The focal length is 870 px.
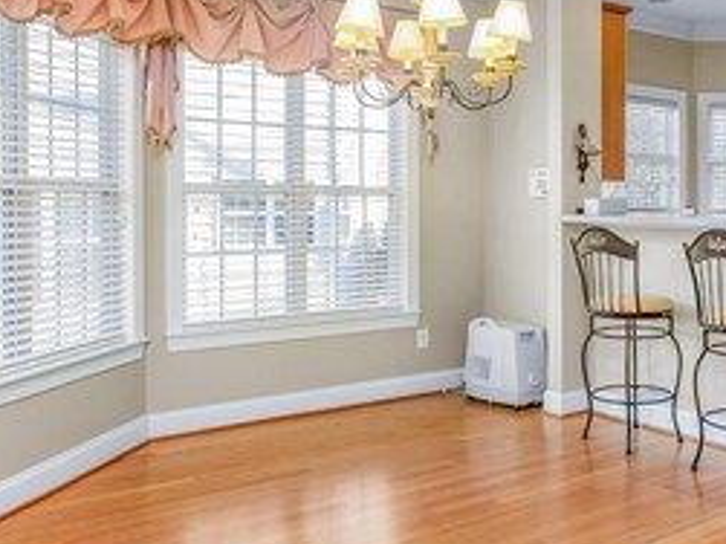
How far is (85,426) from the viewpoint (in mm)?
4175

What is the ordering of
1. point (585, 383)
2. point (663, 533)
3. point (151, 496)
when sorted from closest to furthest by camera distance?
point (663, 533), point (151, 496), point (585, 383)

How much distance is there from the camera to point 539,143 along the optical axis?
4.87 meters

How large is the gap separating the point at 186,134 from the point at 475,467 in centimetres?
217

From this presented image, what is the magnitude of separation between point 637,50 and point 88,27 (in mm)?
4161

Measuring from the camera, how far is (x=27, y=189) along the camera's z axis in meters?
3.77

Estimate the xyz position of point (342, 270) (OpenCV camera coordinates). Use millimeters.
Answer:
(-84, -17, 5097)

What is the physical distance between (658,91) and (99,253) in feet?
14.1

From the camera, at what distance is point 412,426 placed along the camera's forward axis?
15.4 ft

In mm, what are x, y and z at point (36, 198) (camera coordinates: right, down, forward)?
(-1258, -310, 3837)

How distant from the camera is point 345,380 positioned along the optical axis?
5130 millimetres

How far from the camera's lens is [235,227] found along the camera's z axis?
4.79m

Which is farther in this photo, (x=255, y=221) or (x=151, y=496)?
(x=255, y=221)

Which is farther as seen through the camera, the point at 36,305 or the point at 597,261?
the point at 597,261

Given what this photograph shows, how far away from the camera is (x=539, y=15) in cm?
480

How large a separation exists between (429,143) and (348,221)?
67cm

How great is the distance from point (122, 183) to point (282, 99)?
0.96 m

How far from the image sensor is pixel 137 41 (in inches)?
163

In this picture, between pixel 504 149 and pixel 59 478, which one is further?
pixel 504 149

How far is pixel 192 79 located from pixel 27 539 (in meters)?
2.23

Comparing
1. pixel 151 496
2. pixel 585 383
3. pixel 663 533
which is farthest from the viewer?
pixel 585 383

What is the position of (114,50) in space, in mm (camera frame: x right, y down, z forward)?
(-1096, -1025, 4265)

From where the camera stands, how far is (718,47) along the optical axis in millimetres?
6565
